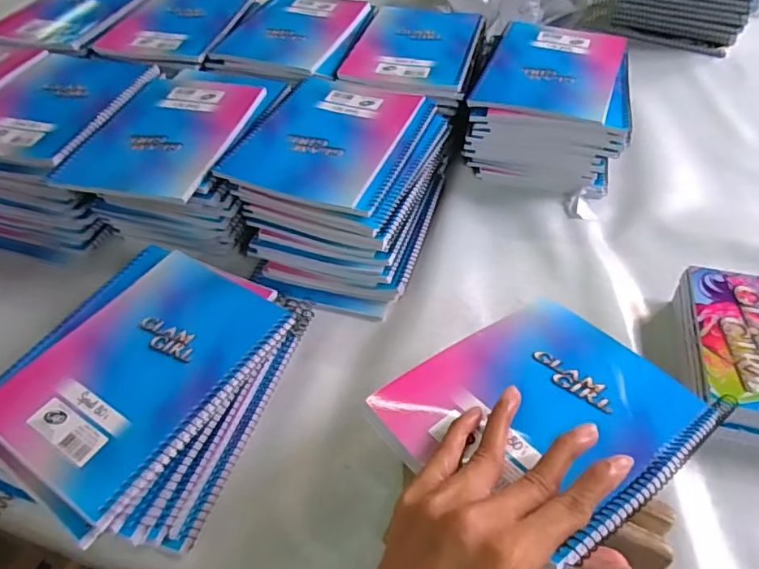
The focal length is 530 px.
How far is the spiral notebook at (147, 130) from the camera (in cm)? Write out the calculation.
Opposite edges: (50, 181), (266, 89)
Physical size ≈ 25.0 cm
Apparent size = sqrt((266 - 50)^2 + (181 - 89)^2) = 235 px
Depth = focal length * physical size / apparent size = 530 * 25.0 / 235 = 56.4 cm
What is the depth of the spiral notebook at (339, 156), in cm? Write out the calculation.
Opposite edges: (214, 172), (435, 106)
Physical size ≈ 23.7 cm
Apparent size = sqrt((435 - 214)^2 + (172 - 106)^2) = 231 px
Depth = focal length * physical size / apparent size = 530 * 23.7 / 231 = 54.4 cm
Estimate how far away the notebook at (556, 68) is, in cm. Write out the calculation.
Opposite edges: (487, 64), (616, 81)
Physical size ≈ 15.3 cm
Apparent size = sqrt((616 - 487)^2 + (81 - 64)^2) = 130 px
Depth = focal length * physical size / apparent size = 530 * 15.3 / 130 = 62.4 cm
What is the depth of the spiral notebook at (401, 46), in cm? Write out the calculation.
Opposite edges: (353, 46), (470, 67)
Physical size ≈ 15.2 cm
Apparent size = sqrt((470 - 353)^2 + (67 - 46)^2) = 119 px
Depth = focal length * physical size / apparent size = 530 * 15.2 / 119 = 67.7 cm
